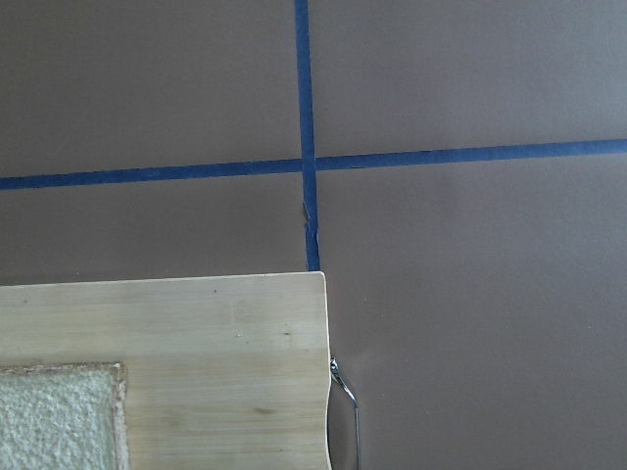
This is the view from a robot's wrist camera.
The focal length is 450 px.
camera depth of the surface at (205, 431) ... 335 millimetres
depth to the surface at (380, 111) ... 353 millimetres
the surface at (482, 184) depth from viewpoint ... 349 millimetres
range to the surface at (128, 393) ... 338 millimetres
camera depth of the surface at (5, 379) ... 339 millimetres
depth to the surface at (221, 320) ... 339 millimetres
